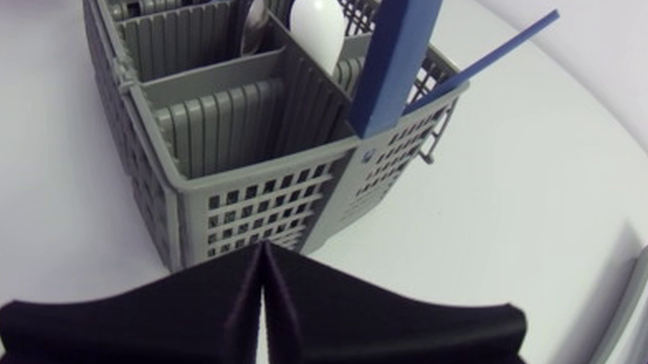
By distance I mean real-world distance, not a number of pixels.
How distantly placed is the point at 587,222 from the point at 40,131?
1.687ft

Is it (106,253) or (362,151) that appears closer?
(362,151)

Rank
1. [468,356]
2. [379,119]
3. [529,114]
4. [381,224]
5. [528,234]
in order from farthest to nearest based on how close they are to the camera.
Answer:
[529,114], [528,234], [381,224], [379,119], [468,356]

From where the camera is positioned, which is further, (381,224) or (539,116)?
(539,116)

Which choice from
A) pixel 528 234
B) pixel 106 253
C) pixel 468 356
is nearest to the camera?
pixel 468 356

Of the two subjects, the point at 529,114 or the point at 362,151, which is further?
the point at 529,114

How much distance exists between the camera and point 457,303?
24.0cm

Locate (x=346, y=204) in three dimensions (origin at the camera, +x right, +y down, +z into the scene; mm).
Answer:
(12, 12, 202)

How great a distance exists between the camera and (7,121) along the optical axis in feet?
0.716

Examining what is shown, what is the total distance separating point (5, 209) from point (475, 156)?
38.2cm

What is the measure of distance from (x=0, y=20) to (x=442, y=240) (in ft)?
1.636

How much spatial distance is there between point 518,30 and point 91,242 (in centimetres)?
68.8

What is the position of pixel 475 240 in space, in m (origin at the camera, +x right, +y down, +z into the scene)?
(0.119, 0.047, 0.275)

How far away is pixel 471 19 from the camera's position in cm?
51.9

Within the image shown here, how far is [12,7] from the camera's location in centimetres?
29.3

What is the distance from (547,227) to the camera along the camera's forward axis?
1.003 feet

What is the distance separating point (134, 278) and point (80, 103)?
0.514 ft

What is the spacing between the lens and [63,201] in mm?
203

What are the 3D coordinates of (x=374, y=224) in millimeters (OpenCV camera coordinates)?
(35, 29, 259)

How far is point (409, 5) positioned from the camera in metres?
0.108

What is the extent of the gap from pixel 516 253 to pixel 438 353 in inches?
11.14

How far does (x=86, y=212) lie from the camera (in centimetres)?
20.5

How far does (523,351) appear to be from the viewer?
230 millimetres
